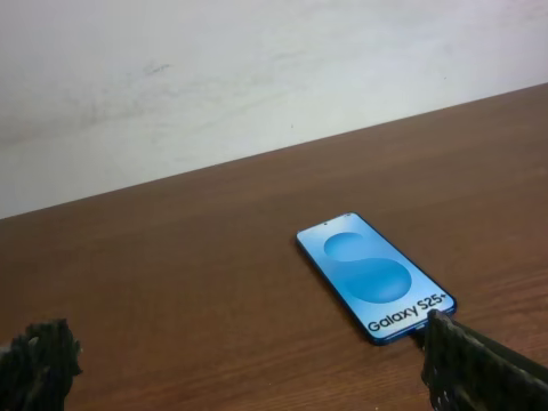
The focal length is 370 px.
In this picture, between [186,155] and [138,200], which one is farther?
[186,155]

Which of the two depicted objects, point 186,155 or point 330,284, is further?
point 186,155

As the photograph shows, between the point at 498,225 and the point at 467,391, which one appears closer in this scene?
the point at 467,391

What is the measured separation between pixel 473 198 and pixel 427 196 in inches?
1.80

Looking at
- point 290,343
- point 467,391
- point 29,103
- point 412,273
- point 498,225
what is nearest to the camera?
point 467,391

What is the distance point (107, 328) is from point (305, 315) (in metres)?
0.188

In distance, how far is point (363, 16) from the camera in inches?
21.87

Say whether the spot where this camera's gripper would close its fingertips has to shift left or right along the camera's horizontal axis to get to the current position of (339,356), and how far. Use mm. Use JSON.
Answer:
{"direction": "right", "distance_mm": 55}

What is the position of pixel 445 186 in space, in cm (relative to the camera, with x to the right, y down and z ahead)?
(20.0, -2.2, 44.5)

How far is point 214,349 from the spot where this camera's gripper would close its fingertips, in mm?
228

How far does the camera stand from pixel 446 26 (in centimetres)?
58.6

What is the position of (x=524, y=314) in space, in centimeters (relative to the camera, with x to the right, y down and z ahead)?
(18.5, 8.1, 28.3)

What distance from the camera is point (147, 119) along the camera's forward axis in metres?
0.569

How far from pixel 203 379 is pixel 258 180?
0.319 meters

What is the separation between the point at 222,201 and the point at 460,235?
0.293 metres

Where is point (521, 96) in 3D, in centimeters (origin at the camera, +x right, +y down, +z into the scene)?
(40.6, -18.0, 63.1)

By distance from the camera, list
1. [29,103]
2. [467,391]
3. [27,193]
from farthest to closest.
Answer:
[27,193]
[29,103]
[467,391]

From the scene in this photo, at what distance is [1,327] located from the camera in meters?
0.368

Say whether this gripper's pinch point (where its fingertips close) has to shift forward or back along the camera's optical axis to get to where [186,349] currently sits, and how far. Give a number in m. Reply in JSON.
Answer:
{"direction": "forward", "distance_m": 0.211}

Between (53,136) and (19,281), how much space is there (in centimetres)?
23.6

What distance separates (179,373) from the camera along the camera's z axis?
28.7cm

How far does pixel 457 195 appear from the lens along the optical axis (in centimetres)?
42.5

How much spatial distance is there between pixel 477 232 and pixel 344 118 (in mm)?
321

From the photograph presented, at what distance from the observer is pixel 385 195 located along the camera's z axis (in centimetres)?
45.1

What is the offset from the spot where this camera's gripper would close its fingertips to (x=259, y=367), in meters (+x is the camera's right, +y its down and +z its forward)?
(-0.005, 0.089, 0.187)

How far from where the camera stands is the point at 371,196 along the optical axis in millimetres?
457

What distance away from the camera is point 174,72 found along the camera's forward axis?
1.784 ft
